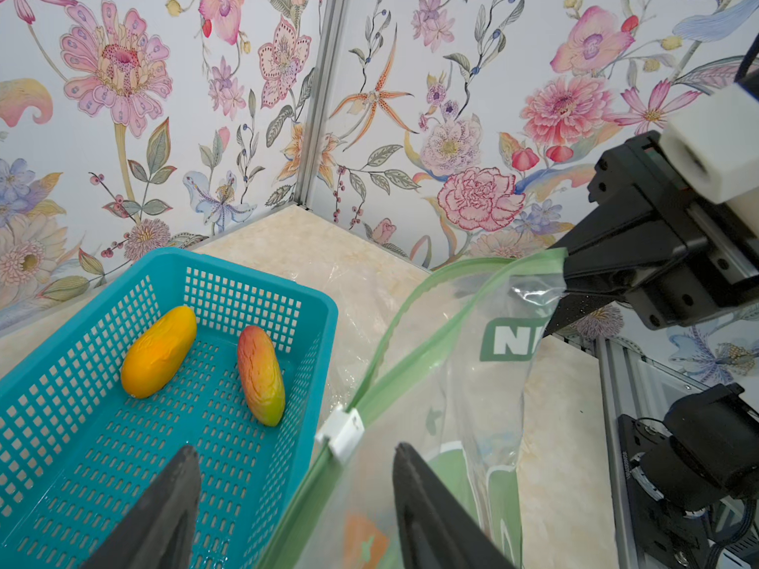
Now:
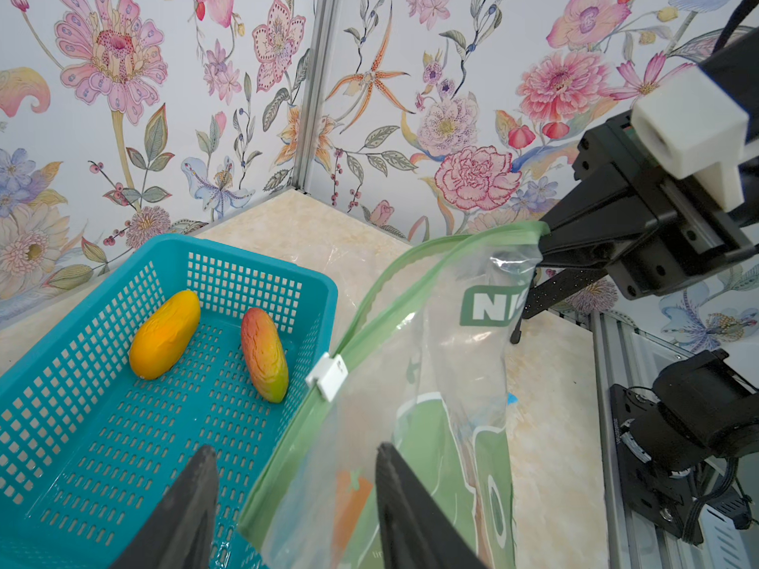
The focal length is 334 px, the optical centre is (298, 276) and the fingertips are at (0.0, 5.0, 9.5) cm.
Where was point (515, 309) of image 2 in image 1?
[537, 341]
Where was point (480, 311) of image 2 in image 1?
[502, 345]
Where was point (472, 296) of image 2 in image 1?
[493, 330]
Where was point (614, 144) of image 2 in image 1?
[635, 166]
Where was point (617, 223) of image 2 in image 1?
[641, 248]
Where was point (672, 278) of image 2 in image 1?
[701, 308]
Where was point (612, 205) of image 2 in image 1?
[634, 230]
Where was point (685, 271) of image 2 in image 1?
[716, 301]
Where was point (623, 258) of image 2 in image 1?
[645, 286]
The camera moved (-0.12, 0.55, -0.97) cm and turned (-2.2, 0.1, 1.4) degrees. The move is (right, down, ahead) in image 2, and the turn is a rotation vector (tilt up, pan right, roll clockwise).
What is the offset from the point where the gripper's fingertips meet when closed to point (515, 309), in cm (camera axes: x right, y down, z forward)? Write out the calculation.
Match in image 1: (537, 341)
Lens distortion: small, but non-square pixels can throw off triangulation
Depth ≈ 20.0 cm
Right of the camera = (x - centre x) · depth / focal length = (515 - 298) · 20.0 / 334 = 13.0 cm
Down from the camera = (y - centre y) · depth / focal length = (309 - 276) · 20.0 / 334 = 2.0 cm
From the fingertips = (right, down, depth) - fingertips = (13.0, 2.0, 20.0) - (0.0, 5.0, 9.5) = (13.0, -3.0, 10.5) cm
Between the fingers? no
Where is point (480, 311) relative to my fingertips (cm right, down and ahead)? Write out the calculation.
Match in image 1: (502, 345)
Lens distortion: small, but non-square pixels can throw off triangulation
Depth ≈ 19.4 cm
Right of the camera = (x - centre x) · depth / focal length = (480 - 298) · 19.4 / 334 = 10.6 cm
Down from the camera = (y - centre y) · depth / focal length = (311 - 276) · 19.4 / 334 = 2.0 cm
From the fingertips = (right, down, depth) - fingertips = (10.6, 2.0, 19.4) - (0.0, 5.0, 9.5) = (10.6, -3.0, 9.9) cm
Between the fingers? no
